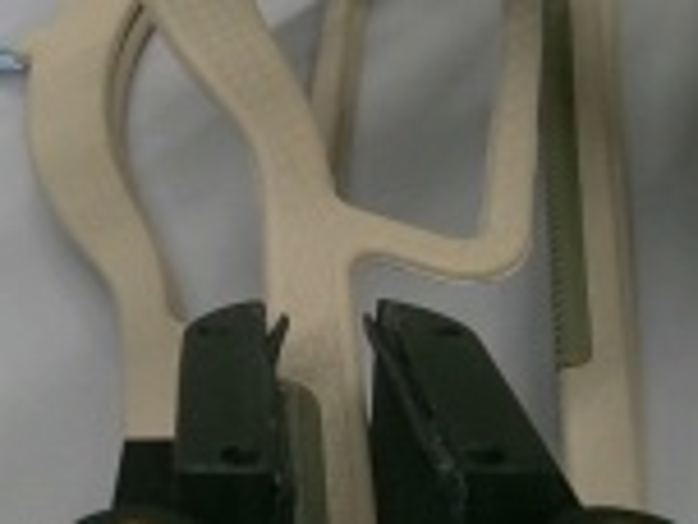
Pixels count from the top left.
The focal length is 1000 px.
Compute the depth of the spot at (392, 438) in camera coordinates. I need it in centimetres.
9.0 cm.

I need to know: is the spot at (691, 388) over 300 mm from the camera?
No.

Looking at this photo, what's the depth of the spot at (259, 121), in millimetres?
125 mm.

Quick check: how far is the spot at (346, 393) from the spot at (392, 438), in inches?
0.5 in.

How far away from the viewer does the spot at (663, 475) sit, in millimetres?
178 mm.

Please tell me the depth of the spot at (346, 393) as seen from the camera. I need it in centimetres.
10.0 cm.

